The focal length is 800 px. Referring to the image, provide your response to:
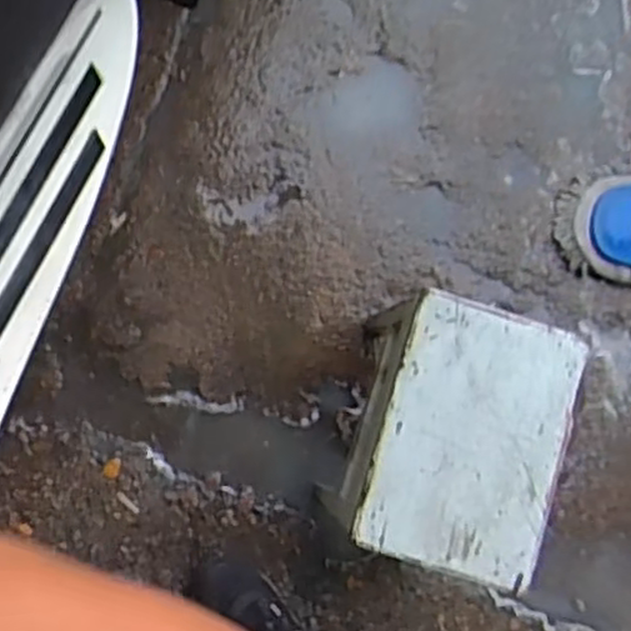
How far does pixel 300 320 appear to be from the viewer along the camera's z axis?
1.305 metres

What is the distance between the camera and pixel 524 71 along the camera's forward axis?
4.620 feet

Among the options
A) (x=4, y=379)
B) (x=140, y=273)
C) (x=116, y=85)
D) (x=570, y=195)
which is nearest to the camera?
(x=4, y=379)

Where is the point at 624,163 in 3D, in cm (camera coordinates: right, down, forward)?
(51.4, -25.7, 141.4)

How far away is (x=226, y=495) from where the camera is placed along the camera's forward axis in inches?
49.36

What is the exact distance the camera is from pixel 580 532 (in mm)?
1329

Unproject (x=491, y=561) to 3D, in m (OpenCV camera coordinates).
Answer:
(0.208, 0.295, 0.997)

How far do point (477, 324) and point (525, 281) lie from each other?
0.408m

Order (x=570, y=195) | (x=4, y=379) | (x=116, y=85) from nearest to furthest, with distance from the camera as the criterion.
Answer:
1. (x=4, y=379)
2. (x=116, y=85)
3. (x=570, y=195)

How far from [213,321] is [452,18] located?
0.667 m

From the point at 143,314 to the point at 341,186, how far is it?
0.391 metres

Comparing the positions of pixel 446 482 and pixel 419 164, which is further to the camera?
pixel 419 164

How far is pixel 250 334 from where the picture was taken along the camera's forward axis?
1.291 m

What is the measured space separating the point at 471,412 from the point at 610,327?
46.5 centimetres

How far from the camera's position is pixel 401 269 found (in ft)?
4.417

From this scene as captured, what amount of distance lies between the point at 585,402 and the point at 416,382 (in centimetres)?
51.2

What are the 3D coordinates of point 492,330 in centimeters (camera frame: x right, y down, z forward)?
(21.3, 1.8, 101.1)

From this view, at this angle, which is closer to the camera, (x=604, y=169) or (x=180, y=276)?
(x=180, y=276)

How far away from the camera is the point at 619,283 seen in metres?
1.368

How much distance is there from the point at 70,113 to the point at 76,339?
16.88 inches

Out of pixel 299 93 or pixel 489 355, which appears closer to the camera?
pixel 489 355

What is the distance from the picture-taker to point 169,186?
1.289m

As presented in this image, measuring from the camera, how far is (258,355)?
1.291 m
